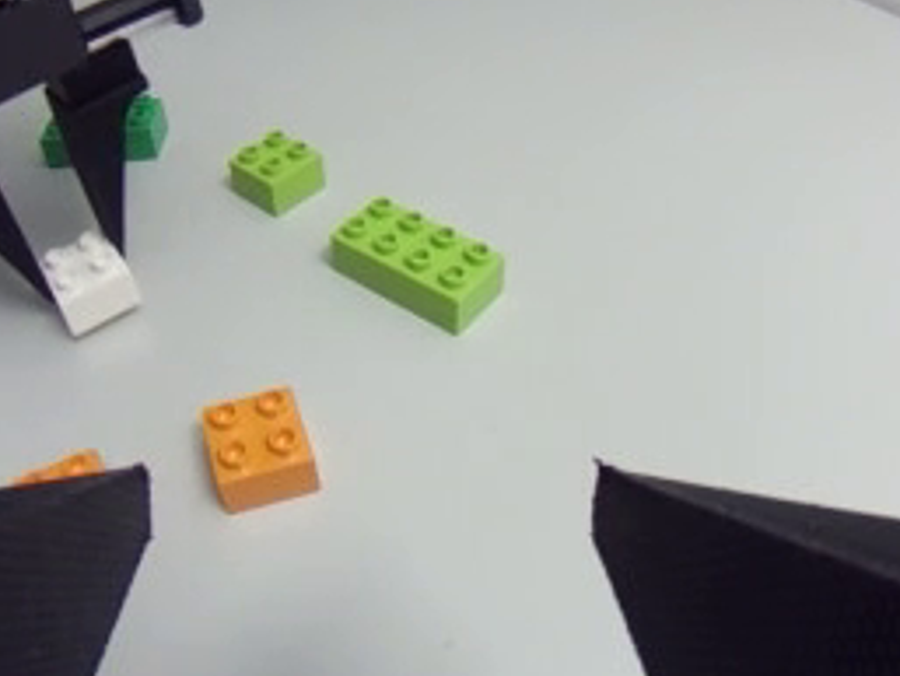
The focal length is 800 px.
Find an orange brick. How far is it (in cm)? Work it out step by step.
Position in the image: (253, 429)
Edge pixels: (245, 400), (272, 501)
Apparent size = sqrt((272 - 245)^2 + (501 - 400)^2) = 105 px
Actual size: about 3.4 cm
Depth = focal length * actual size / apparent size = 800 * 3.4 / 105 = 25.9 cm
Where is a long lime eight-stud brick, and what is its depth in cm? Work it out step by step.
Position in the image: (400, 253)
Edge pixels: (342, 225), (492, 300)
Apparent size = sqrt((492 - 342)^2 + (300 - 225)^2) = 168 px
Actual size: about 6.6 cm
Depth = focal length * actual size / apparent size = 800 * 6.6 / 168 = 31.4 cm
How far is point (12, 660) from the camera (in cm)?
7.2
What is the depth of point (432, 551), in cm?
23.5
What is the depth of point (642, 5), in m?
0.52
